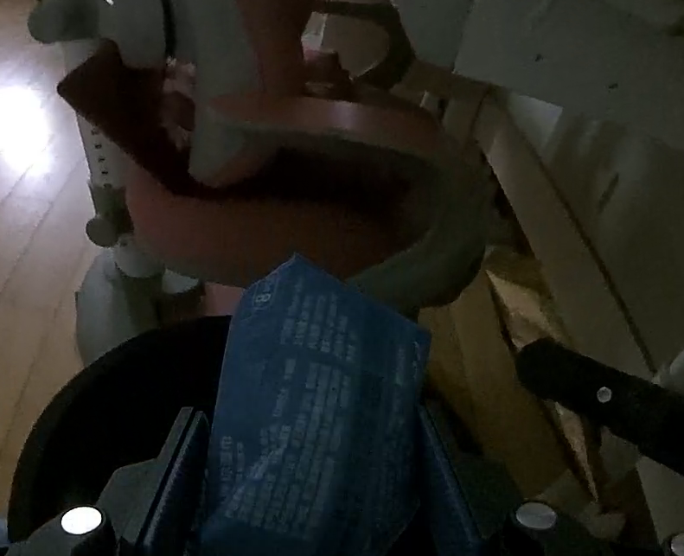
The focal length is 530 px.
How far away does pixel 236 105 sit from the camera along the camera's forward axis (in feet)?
1.22

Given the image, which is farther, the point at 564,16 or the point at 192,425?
the point at 564,16

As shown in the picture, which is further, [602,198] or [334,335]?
[602,198]

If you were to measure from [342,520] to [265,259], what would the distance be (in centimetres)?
41.0

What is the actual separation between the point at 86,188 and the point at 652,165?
1199 mm

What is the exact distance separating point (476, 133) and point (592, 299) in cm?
67.4

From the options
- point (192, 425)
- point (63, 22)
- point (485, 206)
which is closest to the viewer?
point (192, 425)

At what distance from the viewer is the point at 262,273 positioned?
50.3 centimetres

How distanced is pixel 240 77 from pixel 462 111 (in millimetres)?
1029

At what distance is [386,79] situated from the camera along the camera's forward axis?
0.84 meters

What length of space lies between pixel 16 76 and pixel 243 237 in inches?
62.85

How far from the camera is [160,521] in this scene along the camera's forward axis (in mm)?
78

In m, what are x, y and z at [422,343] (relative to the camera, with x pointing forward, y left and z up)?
(0.126, -0.019, -0.016)

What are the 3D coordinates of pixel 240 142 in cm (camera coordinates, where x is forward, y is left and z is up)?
(44.3, 8.7, 11.8)

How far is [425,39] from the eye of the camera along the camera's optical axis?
307 millimetres

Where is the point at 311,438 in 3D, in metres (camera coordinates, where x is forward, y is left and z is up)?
(0.101, 0.006, -0.032)

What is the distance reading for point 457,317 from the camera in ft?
3.57

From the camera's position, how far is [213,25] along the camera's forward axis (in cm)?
37.9

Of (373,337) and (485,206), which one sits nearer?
(373,337)

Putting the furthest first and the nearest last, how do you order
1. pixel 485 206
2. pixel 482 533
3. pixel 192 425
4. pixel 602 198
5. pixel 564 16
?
pixel 602 198 → pixel 485 206 → pixel 564 16 → pixel 192 425 → pixel 482 533

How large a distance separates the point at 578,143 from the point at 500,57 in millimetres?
853

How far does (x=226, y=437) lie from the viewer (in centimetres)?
10.2

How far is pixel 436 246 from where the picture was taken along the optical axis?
0.43m
